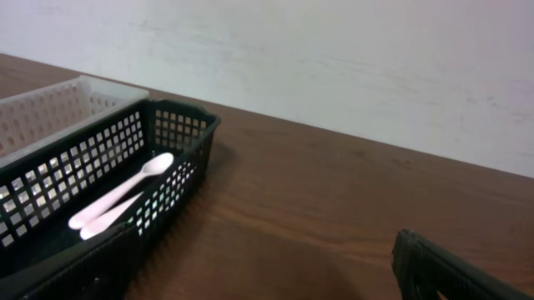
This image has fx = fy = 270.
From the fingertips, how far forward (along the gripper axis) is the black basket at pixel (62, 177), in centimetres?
16.5
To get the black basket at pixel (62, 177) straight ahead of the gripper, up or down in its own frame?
down
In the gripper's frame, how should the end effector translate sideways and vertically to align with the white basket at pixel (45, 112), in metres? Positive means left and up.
(0.296, -0.034)
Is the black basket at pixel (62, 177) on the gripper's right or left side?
left
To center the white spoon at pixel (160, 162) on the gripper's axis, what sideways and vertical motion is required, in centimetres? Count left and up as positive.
(14.5, -10.1)
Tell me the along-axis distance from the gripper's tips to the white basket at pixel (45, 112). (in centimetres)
27.3
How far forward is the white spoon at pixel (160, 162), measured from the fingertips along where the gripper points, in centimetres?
25.8
